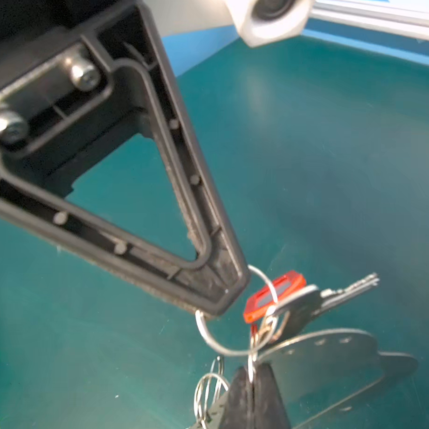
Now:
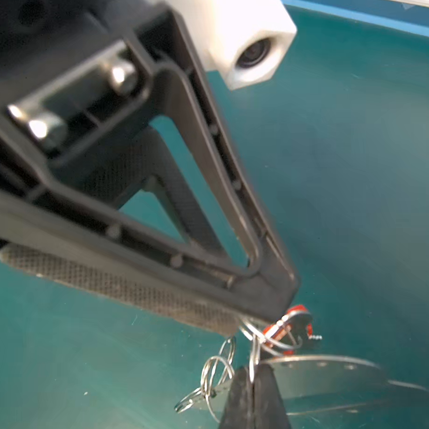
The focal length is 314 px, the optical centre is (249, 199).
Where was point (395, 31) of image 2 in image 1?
[409, 62]
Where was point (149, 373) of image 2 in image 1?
[175, 380]
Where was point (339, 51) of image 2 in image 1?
[355, 81]
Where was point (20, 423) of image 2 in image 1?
[56, 421]
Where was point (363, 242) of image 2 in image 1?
[377, 264]
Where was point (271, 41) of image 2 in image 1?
moved
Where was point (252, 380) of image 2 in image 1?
on the gripper
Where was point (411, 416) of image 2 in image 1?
out of view
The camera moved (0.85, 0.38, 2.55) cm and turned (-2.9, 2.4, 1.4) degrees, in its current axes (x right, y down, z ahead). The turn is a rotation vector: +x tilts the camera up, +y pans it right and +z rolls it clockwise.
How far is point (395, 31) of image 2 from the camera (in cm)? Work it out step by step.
Same point in image 1: (409, 62)
Lens distortion: small, but non-square pixels can throw off triangulation
Estimated depth ≈ 52.0 cm
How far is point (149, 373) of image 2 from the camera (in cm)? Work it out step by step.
Same point in image 1: (175, 380)
Lens distortion: small, but non-square pixels can throw off triangulation
Estimated depth ≈ 26.8 cm
